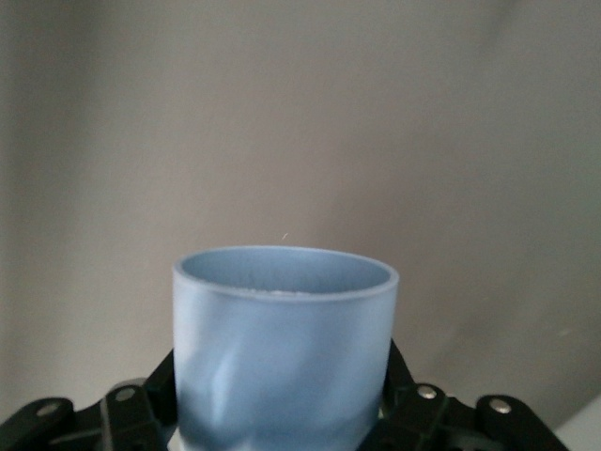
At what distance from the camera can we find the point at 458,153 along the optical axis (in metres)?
0.486

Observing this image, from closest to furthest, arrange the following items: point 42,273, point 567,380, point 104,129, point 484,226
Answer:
point 104,129 < point 484,226 < point 42,273 < point 567,380

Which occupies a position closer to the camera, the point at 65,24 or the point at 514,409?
the point at 514,409

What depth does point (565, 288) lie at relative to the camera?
0.594 metres

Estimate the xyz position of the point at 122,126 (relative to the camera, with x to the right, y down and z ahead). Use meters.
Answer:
(-0.236, -0.131, 0.471)

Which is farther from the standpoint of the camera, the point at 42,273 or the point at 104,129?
the point at 42,273

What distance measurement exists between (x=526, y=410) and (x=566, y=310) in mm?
654

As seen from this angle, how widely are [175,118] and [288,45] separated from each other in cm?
17.0

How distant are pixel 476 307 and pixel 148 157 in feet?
1.866

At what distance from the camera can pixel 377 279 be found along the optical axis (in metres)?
0.156

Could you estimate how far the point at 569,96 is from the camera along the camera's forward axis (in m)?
0.450

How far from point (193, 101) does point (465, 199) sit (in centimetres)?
39.3

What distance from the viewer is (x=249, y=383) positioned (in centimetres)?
10.1

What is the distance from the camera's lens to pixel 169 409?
0.411 ft

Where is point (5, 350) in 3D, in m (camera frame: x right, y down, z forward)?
(-0.557, 0.232, 0.674)

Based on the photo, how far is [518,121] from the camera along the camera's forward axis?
465 mm

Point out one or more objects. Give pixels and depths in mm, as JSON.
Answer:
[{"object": "cup", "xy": [282, 349], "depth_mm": 99}]

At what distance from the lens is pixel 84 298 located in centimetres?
61.1
